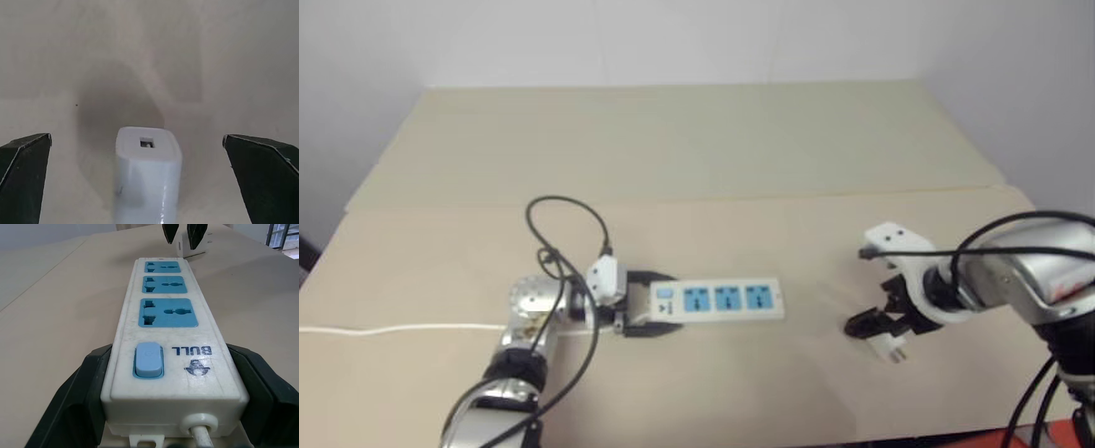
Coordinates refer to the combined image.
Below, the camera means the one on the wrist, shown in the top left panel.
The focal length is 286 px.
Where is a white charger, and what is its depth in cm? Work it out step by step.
Position in the image: (146, 194)
Opposite edges: (114, 200), (176, 204)
Size in pixels = √((176 - 114)² + (204 - 200)²) = 62 px
Physical size ≈ 2.1 cm
Depth = focal length · physical size / size in pixels = 286 · 2.1 / 62 = 9.7 cm
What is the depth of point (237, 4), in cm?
11.3
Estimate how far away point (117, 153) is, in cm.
9.6
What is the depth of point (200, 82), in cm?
11.9
